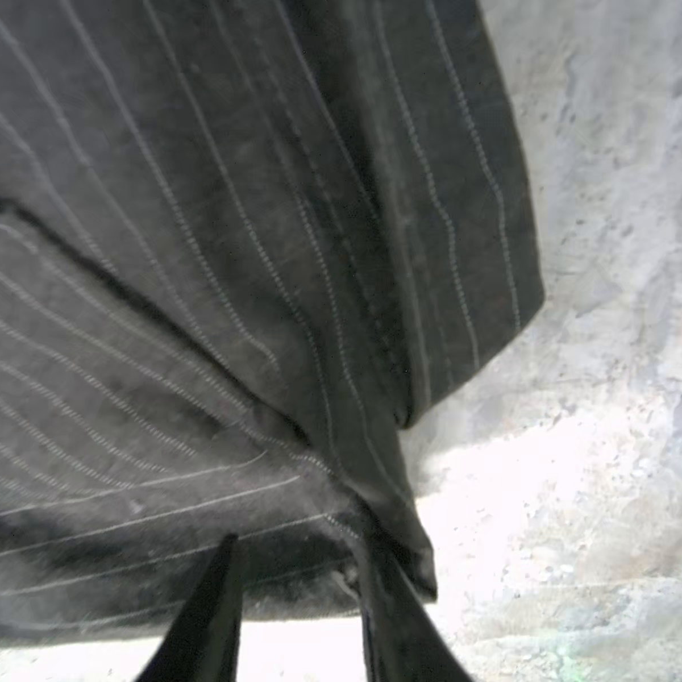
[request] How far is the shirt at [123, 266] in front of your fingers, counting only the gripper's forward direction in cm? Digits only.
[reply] 1.5
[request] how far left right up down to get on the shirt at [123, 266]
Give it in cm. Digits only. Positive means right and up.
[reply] (-3.4, 6.4)
